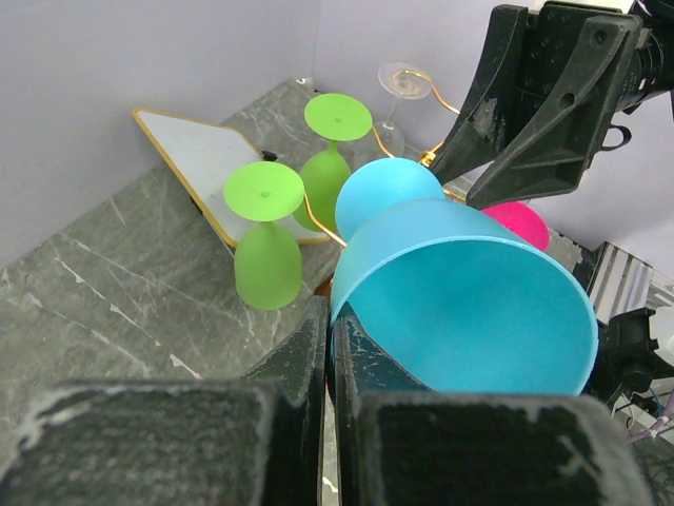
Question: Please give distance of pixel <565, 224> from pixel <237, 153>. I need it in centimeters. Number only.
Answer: 63.7

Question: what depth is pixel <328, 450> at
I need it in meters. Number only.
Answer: 0.078

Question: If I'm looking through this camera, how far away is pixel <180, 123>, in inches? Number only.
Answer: 25.8

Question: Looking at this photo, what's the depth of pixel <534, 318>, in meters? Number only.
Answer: 0.150

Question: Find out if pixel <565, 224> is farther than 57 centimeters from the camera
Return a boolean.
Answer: True

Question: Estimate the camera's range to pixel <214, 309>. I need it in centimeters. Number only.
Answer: 59.7

